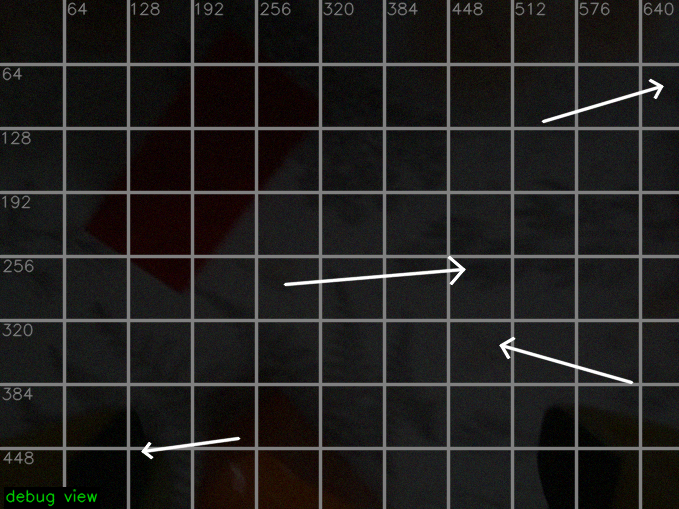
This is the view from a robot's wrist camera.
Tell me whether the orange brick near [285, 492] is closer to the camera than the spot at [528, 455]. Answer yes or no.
yes
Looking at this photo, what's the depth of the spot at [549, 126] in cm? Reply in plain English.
The image puts the spot at [549, 126] at a depth of 16.8 cm.
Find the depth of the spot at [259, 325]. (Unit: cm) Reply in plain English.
The camera sees the spot at [259, 325] at a depth of 17.4 cm.
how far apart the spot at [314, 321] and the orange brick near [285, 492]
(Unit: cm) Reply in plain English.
The estimated distance from the orange brick near [285, 492] to the spot at [314, 321] is 5.0 cm.
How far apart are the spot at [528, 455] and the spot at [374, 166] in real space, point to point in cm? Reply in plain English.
The direct distance between the spot at [528, 455] and the spot at [374, 166] works out to 11.9 cm.
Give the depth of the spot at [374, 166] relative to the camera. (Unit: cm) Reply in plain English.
From the viewpoint of this photo, the spot at [374, 166] is 16.5 cm away.
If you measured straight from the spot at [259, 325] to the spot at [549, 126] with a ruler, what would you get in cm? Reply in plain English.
The Euclidean distance from the spot at [259, 325] to the spot at [549, 126] measures 10.9 cm.
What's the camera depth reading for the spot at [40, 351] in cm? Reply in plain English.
The spot at [40, 351] sits 16.7 cm from the camera.
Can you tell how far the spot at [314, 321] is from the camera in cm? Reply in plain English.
The camera is separated from the spot at [314, 321] by 17.6 cm.
